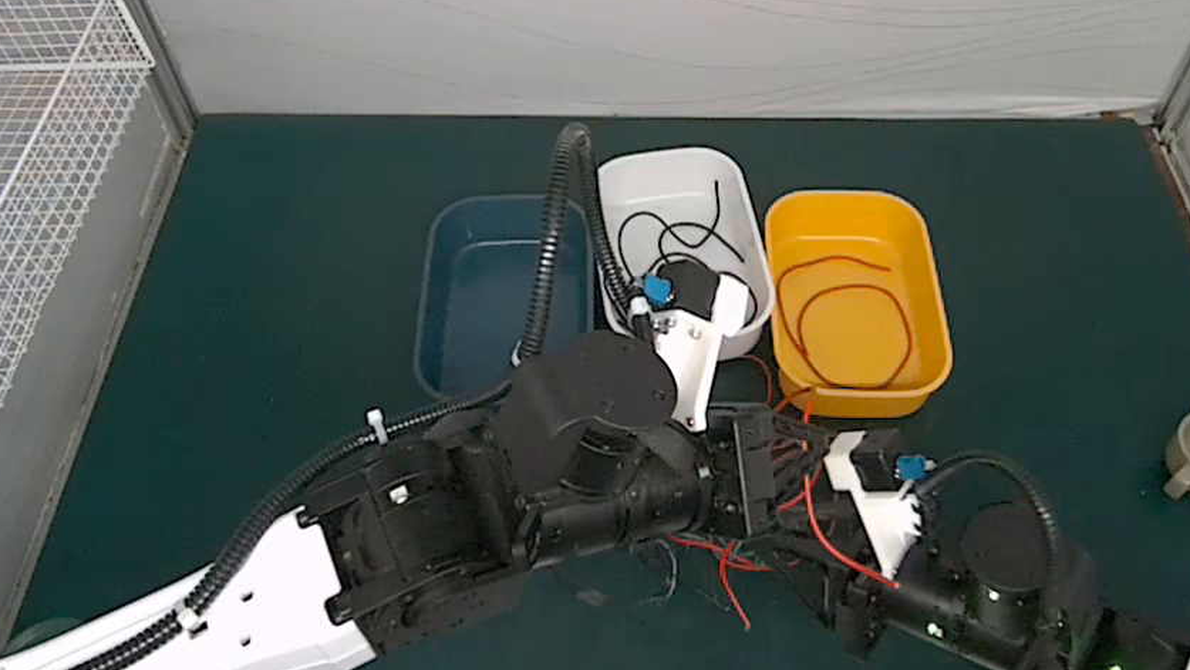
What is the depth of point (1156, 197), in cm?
118.6
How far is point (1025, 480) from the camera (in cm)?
55.8
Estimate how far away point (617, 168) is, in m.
1.098
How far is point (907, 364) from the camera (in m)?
1.017
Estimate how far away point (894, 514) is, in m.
0.678
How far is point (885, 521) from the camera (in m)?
0.679
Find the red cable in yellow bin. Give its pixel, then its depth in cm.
(796, 325), 105.0 cm
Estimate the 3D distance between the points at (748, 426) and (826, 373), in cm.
48.9
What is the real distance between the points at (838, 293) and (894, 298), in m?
0.059
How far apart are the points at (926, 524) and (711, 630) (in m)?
0.266
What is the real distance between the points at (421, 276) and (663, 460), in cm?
59.6
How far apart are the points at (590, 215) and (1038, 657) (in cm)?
36.5
